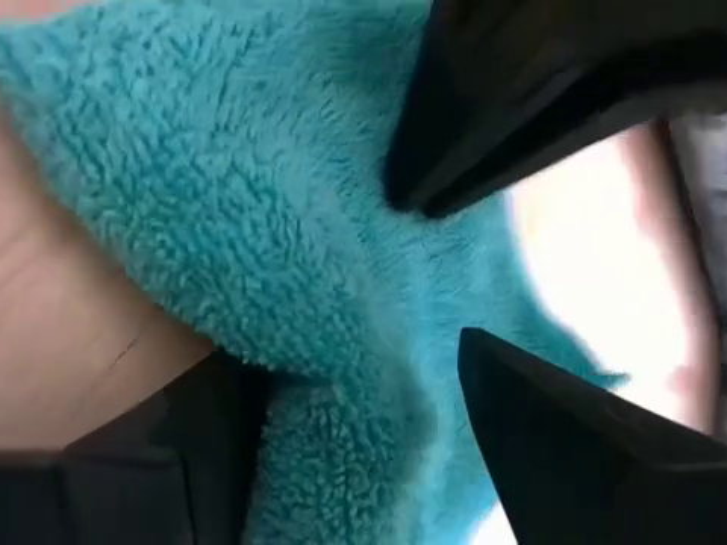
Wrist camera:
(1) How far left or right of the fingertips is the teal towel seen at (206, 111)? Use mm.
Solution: 29 mm left
